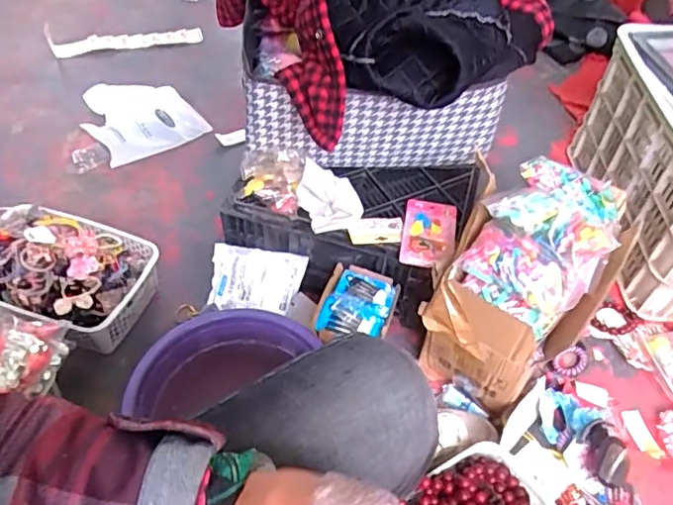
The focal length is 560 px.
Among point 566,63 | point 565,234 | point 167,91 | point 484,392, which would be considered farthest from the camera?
point 566,63

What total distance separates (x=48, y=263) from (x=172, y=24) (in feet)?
3.708

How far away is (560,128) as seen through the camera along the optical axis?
4.750ft

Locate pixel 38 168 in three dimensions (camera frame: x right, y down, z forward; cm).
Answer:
(-65.4, -18.3, 123.0)

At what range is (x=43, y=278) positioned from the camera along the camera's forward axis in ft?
2.954

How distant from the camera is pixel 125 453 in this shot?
0.303 m

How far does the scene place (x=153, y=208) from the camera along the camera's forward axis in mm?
1187

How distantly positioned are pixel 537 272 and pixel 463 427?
0.269m

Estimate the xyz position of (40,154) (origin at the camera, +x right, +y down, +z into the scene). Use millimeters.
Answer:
(-666, -219, 1260)

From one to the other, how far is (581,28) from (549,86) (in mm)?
233

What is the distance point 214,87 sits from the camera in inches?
56.99

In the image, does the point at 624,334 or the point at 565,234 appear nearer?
the point at 565,234

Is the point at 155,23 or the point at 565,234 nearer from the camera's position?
the point at 565,234

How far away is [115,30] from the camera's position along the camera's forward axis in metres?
1.727

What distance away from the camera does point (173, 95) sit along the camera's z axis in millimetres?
1365

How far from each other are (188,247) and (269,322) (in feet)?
1.090

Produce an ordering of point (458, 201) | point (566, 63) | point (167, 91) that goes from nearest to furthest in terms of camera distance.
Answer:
point (458, 201)
point (167, 91)
point (566, 63)

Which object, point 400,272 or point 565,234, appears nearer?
point 565,234

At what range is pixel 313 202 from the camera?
874 millimetres

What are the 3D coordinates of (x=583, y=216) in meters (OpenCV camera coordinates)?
(0.315, -0.046, 0.716)

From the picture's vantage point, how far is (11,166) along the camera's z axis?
1231 millimetres

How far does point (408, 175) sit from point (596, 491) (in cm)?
56.5

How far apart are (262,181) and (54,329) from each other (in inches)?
14.74
